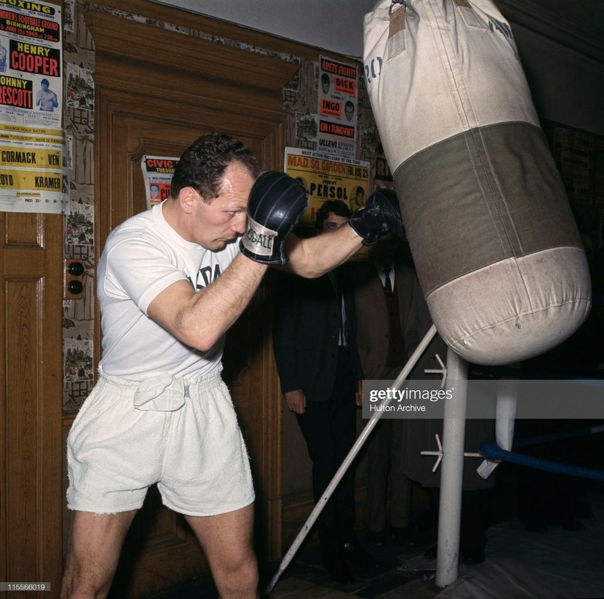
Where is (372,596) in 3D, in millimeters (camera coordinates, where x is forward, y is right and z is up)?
(3043, 320, -1346)

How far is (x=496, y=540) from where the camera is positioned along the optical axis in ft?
12.1

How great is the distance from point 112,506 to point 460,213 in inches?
50.0

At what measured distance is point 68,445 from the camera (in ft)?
6.63

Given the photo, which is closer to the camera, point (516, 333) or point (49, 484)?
point (516, 333)

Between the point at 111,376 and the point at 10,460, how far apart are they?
0.88 m

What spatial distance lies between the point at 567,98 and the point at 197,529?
15.7 ft

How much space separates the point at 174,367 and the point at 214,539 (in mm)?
537

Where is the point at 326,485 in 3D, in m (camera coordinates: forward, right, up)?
(3.29, 0.12, -0.91)

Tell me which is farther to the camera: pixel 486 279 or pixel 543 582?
pixel 543 582

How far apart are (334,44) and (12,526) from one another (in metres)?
2.91

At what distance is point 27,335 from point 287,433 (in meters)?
1.51

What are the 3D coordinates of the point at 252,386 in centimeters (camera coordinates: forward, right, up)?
(352, -26, -45)

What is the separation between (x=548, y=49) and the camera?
5230 mm

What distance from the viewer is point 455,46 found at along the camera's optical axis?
168 cm

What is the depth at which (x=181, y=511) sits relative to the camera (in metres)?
2.10

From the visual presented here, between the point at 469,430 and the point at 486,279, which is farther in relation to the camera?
the point at 469,430

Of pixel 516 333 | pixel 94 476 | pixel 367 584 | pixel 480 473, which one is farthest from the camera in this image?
pixel 367 584

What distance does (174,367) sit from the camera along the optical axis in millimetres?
2059

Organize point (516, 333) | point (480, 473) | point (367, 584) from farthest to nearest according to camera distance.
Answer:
1. point (367, 584)
2. point (480, 473)
3. point (516, 333)

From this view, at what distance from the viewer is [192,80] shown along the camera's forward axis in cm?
314

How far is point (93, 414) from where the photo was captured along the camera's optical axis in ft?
6.64

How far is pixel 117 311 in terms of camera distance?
203cm
